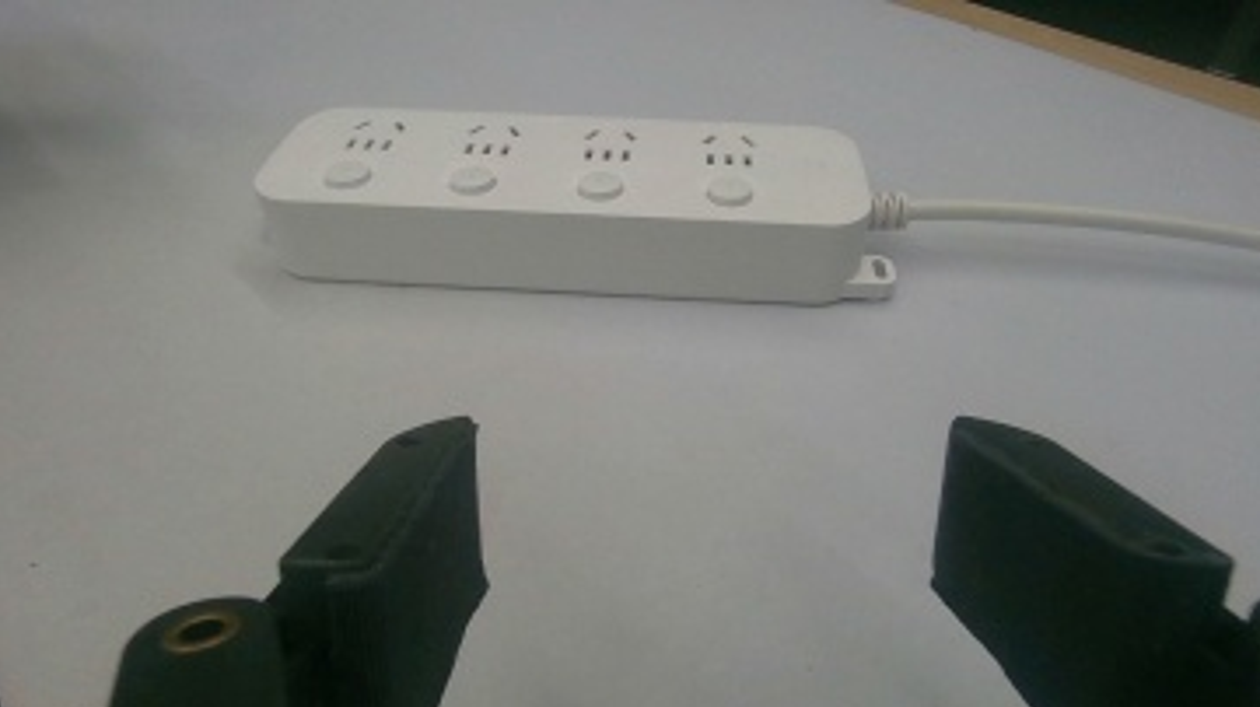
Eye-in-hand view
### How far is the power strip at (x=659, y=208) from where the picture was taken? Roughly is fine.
24 centimeters

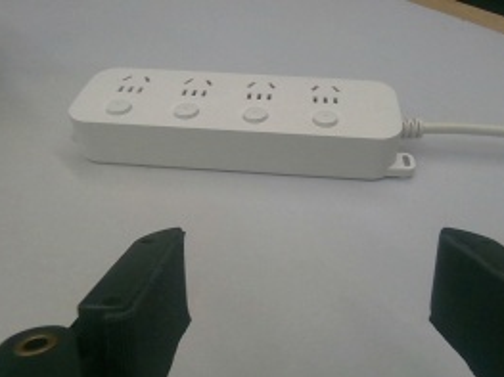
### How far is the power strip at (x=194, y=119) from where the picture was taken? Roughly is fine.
25 centimeters

